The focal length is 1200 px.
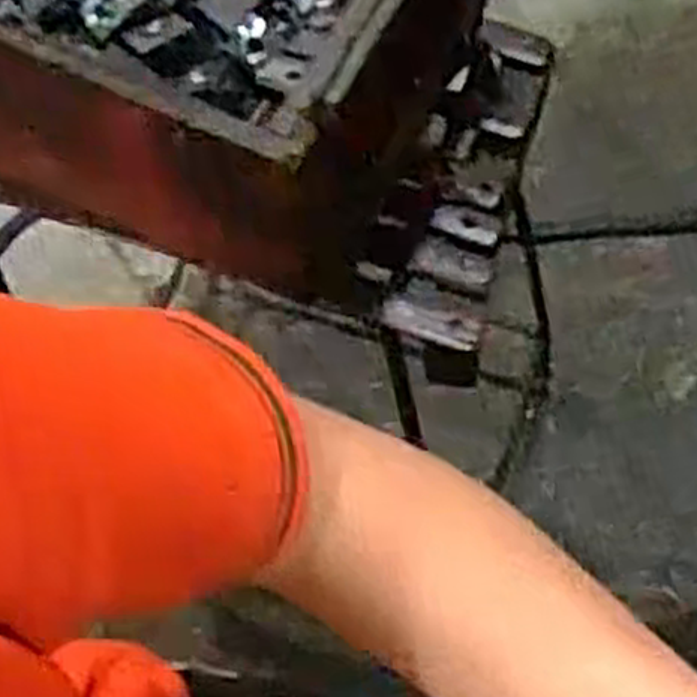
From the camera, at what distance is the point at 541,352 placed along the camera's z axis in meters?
1.37

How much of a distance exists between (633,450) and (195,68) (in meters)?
0.84

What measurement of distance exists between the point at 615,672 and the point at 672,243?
1.18m

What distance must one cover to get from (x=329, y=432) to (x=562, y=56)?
144.6 centimetres

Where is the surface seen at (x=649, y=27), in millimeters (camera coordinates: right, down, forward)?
(422, -449, 1663)

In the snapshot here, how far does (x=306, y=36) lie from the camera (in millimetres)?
634

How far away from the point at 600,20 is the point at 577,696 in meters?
1.48

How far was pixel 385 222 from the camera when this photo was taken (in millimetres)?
710

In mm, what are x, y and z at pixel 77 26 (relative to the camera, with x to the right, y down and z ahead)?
(-144, -171, 639)

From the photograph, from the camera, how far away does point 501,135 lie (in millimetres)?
742

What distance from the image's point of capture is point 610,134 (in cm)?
164.5

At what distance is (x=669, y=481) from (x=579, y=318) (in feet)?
0.79

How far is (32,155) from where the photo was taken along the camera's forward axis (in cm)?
67.6

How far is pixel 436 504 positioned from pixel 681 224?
3.942 feet

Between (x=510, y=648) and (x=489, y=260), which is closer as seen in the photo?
(x=510, y=648)

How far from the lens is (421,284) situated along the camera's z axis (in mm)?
721

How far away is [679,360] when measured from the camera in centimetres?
142.1

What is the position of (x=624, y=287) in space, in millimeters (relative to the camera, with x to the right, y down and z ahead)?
(343, -77, 1485)

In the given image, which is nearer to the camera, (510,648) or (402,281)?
(510,648)

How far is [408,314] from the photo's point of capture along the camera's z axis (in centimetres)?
70.7
